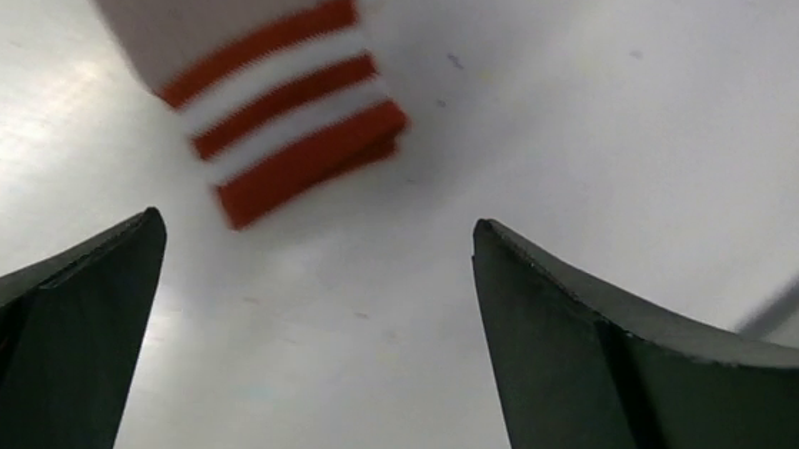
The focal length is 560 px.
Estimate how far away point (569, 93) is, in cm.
21.4
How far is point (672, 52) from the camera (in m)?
0.219
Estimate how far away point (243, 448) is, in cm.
21.8
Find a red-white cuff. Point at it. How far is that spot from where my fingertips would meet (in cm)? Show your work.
Where the fingertips would meet: at (317, 229), depth ≈ 14.9 cm
Red-white cuff: at (289, 109), depth ≈ 19.5 cm
Ahead = object depth − fingertip depth = 19.5 − 14.9 = 4.6 cm
Right of the fingertips ≈ -1.1 cm
Down from the fingertips ≈ -3.6 cm
Straight-line distance = √(ahead² + right² + down²) = √(4.6² + (-1.1)² + (-3.6)²) = 5.9 cm
